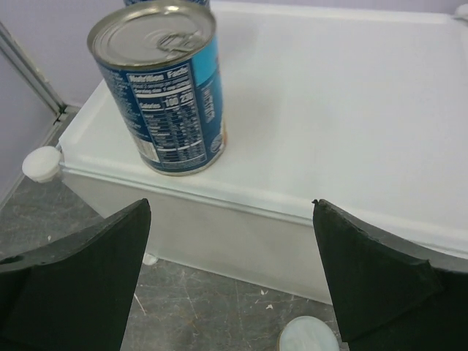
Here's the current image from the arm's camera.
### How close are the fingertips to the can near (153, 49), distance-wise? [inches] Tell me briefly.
Measured from the fingertips, the can near (153, 49) is 4.4 inches away.

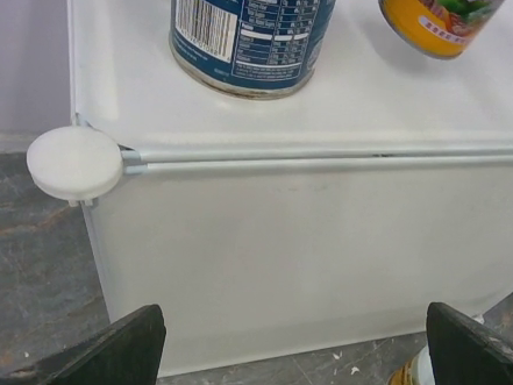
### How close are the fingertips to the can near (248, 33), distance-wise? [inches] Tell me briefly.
Measured from the fingertips, the can near (248, 33) is 5.5 inches away.

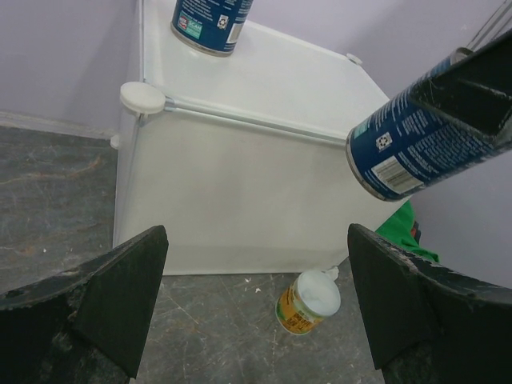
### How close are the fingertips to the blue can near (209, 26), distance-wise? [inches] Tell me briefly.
Measured from the fingertips, the blue can near (209, 26) is 11.8 inches away.

